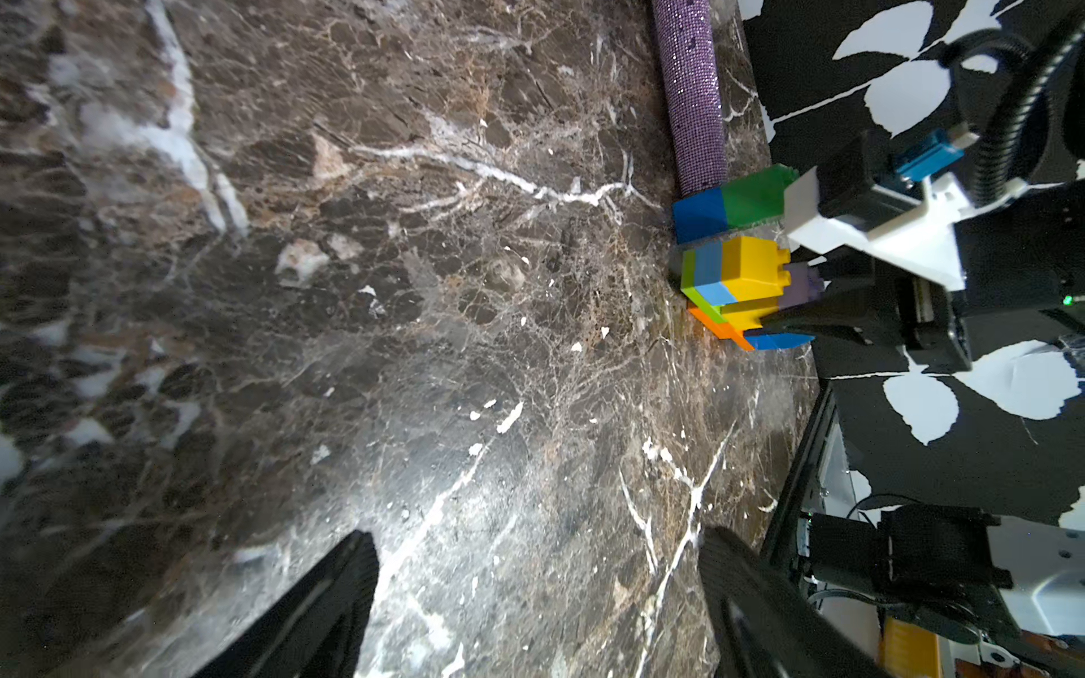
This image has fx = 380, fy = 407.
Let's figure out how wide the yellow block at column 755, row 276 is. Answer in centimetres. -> 4 cm
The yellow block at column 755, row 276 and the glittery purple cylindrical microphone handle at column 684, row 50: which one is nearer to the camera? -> the yellow block
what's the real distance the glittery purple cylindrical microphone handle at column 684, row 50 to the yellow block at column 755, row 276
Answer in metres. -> 0.18 m
